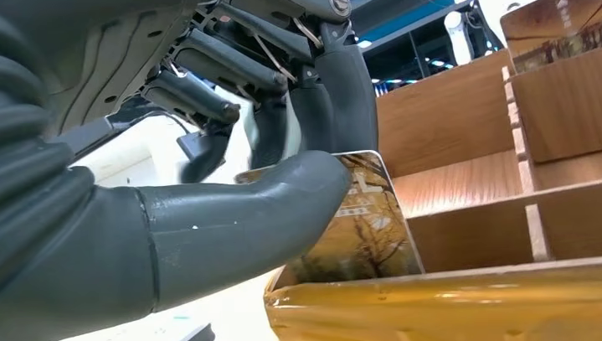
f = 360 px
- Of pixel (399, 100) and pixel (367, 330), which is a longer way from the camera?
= pixel (399, 100)
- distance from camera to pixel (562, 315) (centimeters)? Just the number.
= 8.7
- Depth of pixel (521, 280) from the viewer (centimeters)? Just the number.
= 9.2
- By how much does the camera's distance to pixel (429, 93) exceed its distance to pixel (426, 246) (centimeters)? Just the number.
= 10.8
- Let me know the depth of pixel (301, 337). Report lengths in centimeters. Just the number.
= 13.8
